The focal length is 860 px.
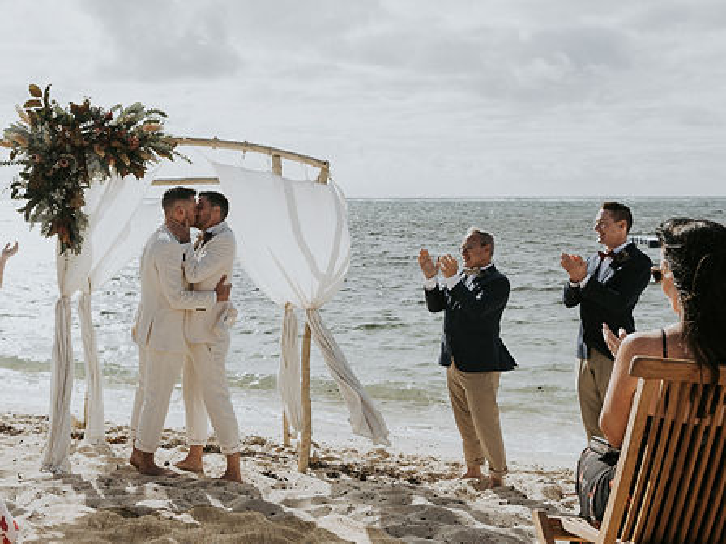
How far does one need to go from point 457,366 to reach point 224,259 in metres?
1.94

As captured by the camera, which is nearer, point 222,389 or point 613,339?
point 613,339

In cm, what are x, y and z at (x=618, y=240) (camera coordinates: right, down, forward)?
(172, -22, 643)

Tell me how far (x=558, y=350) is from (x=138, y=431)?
1058cm

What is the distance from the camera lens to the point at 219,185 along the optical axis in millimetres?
7129

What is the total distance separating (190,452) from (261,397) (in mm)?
5638

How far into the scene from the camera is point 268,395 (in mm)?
12215

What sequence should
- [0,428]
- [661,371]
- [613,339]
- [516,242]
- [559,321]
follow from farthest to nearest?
1. [516,242]
2. [559,321]
3. [0,428]
4. [613,339]
5. [661,371]

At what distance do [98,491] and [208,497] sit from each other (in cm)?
73

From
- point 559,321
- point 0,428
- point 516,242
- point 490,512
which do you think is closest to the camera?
point 490,512

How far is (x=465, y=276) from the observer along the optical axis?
6729 millimetres

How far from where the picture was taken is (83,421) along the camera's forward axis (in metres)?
7.71

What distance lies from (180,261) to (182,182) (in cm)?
128

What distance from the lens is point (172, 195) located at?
20.6ft

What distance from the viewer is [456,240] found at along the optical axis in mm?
45137

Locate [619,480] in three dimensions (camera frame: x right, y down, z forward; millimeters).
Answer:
(831, 695, 3091)

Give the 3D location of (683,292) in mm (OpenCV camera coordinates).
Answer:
(1097, 71, 3301)

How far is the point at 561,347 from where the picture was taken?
52.2 feet

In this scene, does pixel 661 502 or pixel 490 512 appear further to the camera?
pixel 490 512

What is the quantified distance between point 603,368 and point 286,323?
2.47 meters

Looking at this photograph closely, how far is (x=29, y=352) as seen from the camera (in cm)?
1445

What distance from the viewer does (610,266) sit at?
6357 mm
